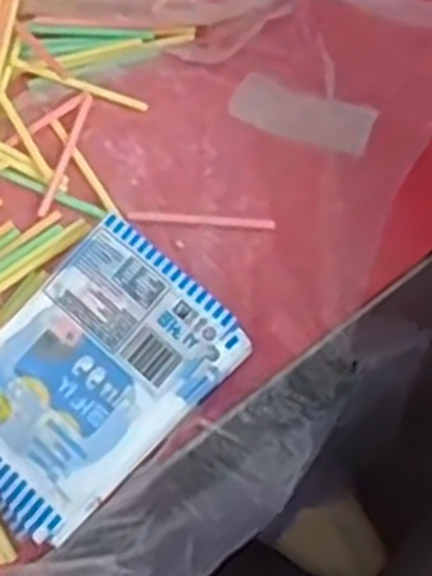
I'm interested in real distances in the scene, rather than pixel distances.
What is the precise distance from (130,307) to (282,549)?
0.247m

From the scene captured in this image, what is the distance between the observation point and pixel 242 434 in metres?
0.351

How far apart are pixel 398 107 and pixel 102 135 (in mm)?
129

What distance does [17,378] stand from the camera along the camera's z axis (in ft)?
1.149

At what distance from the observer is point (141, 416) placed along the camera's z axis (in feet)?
1.150

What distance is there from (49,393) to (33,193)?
3.37 inches

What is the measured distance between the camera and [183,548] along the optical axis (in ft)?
1.062

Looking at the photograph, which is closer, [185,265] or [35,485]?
[35,485]

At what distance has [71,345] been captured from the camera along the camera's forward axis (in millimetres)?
355

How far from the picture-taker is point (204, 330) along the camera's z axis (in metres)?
0.357

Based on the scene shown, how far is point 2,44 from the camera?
38.3cm

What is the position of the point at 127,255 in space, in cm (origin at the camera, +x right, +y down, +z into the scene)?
(-3.6, -1.3, 36.0)

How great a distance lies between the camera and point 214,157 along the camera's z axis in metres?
0.389

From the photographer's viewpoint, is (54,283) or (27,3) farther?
(27,3)

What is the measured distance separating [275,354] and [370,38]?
137mm

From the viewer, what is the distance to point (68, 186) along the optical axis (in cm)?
38.1

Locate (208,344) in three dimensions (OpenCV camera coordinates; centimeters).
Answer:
(-0.3, 2.1, 35.6)

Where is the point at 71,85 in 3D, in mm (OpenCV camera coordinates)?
(-64, -89, 386)

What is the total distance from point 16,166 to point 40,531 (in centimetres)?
14.5

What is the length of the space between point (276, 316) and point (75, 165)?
0.349 ft
